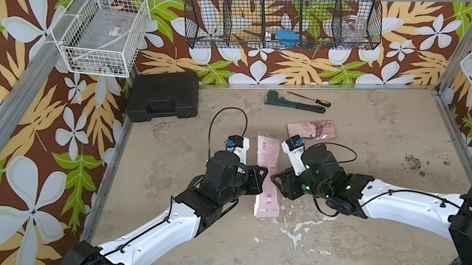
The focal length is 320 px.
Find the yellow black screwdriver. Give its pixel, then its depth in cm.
(321, 102), 117.2 cm
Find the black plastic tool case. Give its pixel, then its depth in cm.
(157, 94), 119.6 cm
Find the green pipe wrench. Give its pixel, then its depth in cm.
(272, 97), 118.2 cm
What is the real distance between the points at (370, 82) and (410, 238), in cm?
61.8
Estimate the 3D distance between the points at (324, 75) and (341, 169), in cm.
62.9
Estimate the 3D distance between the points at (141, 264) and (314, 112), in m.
0.789
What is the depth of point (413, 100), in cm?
122.8
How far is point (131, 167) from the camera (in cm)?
101.0
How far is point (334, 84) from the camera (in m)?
1.269
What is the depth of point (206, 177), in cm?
65.6
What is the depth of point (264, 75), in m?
1.241
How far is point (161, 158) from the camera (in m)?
1.036
